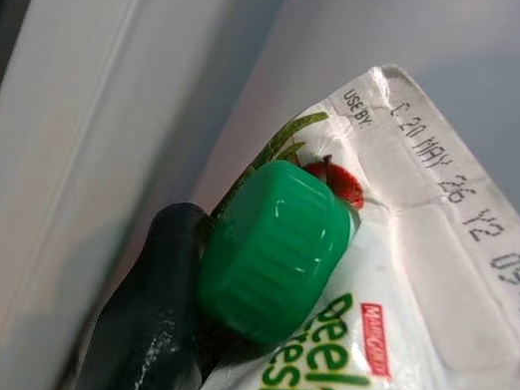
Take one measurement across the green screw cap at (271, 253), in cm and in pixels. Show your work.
Physical span ≈ 2.8 cm
Opposite edges: (228, 325), (316, 178)
Span in the image = sqrt((316 - 228)^2 + (325 - 178)^2) = 171 px
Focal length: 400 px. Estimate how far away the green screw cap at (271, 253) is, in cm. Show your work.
Depth = focal length * physical span / span in the image = 400 * 2.8 / 171 = 6.5 cm
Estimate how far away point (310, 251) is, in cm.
6.0
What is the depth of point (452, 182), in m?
0.07
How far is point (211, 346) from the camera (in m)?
0.07
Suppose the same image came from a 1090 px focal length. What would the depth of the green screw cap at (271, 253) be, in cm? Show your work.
Depth = focal length * physical span / span in the image = 1090 * 2.8 / 171 = 17.8 cm
